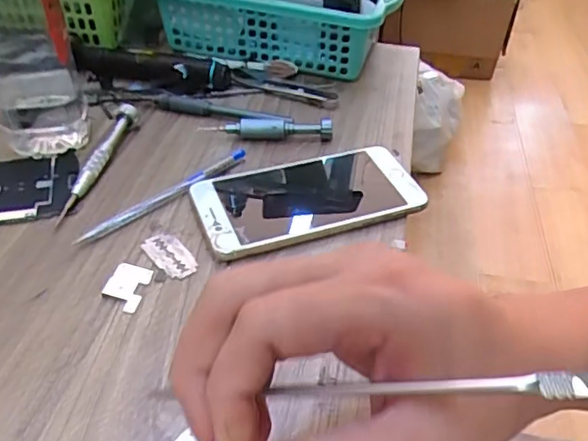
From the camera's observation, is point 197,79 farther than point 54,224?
Yes

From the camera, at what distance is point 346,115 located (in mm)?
501

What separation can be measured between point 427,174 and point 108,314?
4.768 ft

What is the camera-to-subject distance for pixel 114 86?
52.3cm

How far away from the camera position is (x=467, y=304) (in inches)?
7.74

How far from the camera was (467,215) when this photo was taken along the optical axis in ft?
5.063

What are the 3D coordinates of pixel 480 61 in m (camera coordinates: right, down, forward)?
(0.695, -0.594, 2.084)

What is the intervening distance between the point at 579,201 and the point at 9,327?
1684mm

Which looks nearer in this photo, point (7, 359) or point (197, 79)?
point (7, 359)

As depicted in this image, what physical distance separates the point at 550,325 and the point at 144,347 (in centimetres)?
20.4

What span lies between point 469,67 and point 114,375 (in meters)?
2.174

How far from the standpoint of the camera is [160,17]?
0.566m

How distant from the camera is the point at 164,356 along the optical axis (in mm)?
306

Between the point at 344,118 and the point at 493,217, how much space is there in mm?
1152

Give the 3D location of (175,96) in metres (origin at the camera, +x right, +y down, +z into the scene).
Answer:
(-0.102, -0.107, 0.501)

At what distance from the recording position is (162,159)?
43.8 cm

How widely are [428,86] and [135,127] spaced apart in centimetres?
132.4

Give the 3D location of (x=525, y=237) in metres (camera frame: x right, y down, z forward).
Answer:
(0.644, 0.047, 1.535)

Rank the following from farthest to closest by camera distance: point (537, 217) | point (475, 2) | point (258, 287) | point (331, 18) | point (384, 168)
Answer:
point (475, 2), point (537, 217), point (331, 18), point (384, 168), point (258, 287)

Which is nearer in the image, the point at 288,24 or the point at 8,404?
the point at 8,404

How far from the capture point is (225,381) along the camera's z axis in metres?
0.186

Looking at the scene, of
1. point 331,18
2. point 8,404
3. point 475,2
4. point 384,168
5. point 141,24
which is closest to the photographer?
point 8,404

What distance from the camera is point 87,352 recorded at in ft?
1.003
